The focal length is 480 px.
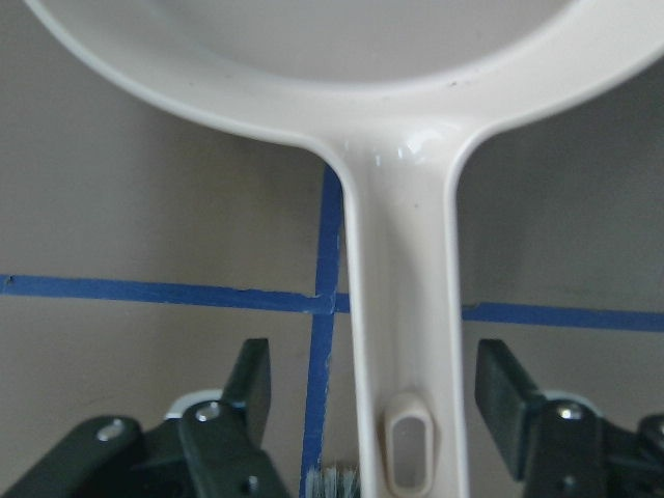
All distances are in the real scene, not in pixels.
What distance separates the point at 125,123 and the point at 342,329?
0.401ft

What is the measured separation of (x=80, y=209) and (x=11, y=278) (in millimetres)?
44

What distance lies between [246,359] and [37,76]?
142 mm

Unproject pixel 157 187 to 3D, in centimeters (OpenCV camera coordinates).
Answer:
(-7.2, -2.4, 19.3)

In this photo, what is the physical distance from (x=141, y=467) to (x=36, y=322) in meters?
0.144

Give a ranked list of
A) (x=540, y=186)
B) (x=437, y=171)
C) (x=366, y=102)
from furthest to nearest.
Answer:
(x=540, y=186)
(x=366, y=102)
(x=437, y=171)

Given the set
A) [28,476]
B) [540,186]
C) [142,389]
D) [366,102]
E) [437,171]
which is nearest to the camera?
[28,476]

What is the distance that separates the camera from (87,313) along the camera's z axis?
8.15 inches

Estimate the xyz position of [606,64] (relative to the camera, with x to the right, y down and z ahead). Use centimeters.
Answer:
(8.6, -5.9, 15.3)

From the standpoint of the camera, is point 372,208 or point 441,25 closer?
point 372,208

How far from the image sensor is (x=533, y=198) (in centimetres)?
19.8

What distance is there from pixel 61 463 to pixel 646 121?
0.728ft

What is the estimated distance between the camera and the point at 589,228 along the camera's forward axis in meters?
0.202

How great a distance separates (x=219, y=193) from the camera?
0.195 meters

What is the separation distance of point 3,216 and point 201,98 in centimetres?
10.1

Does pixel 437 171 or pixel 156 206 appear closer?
pixel 437 171

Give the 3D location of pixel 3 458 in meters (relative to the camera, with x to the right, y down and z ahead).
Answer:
(-0.158, 0.100, 0.226)

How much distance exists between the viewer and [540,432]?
9.5 cm

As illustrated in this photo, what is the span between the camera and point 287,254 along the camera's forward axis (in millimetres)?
202

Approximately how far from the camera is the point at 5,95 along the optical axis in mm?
183

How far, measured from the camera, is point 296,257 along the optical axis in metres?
0.203

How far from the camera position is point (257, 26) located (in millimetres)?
177

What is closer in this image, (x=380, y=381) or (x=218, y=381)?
(x=380, y=381)
